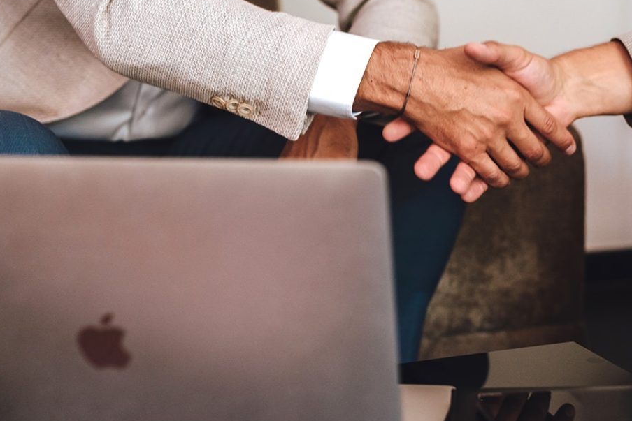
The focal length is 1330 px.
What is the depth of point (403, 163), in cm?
151.0
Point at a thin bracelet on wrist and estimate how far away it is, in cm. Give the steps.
Position in the image: (410, 82)
Edge pixels: (401, 116), (419, 47)
Apparent size = √((419 − 401)² + (116 − 47)²) = 71 px
Physical size ≈ 7.3 cm
Depth = focal length × physical size ÷ apparent size = 1330 × 7.3 ÷ 71 = 136.7 cm
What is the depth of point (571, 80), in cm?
143.0
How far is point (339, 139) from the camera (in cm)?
147.0
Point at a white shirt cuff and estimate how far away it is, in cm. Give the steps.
Position in the image: (340, 75)
Edge pixels: (324, 116), (355, 35)
Apparent size = √((355 − 324)² + (116 − 35)²) = 87 px
Physical size ≈ 8.6 cm
Depth = focal length × physical size ÷ apparent size = 1330 × 8.6 ÷ 87 = 131.5 cm
